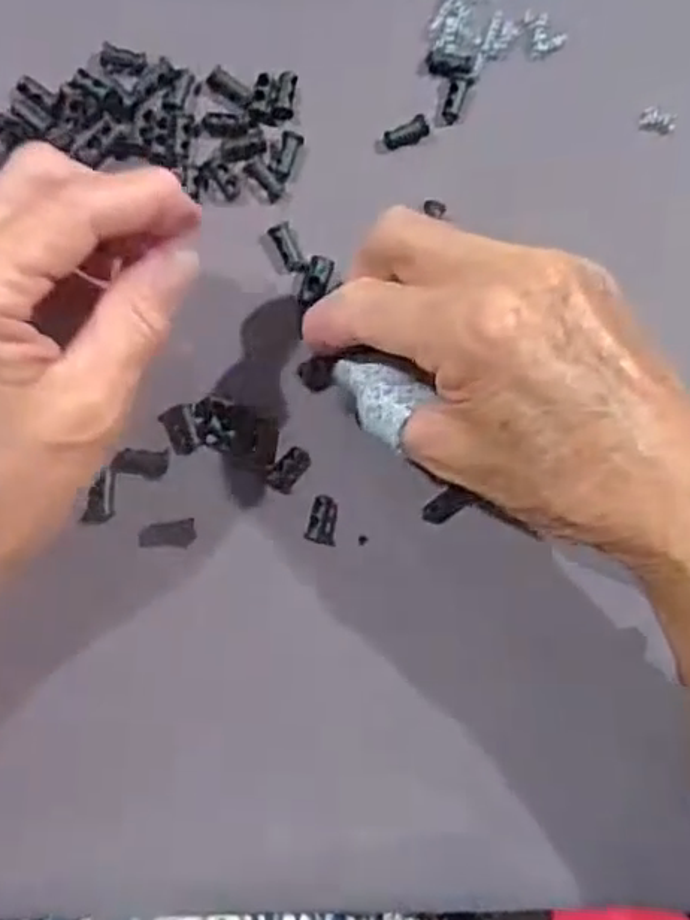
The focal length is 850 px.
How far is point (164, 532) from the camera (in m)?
0.296
